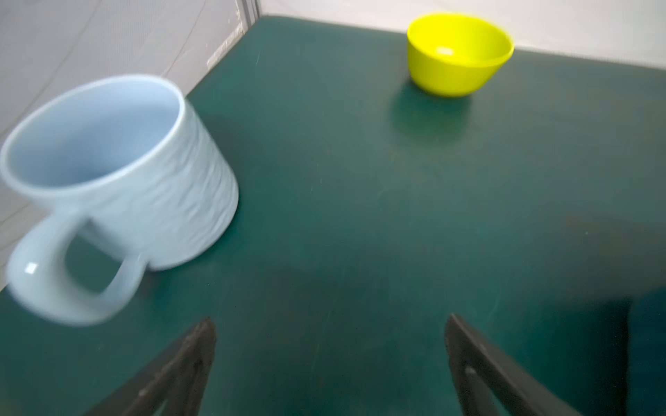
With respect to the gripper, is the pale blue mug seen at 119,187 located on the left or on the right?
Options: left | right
left
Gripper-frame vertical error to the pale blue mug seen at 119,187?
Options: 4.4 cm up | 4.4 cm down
4.4 cm up
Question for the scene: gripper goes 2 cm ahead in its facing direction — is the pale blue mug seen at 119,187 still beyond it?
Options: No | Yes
Yes
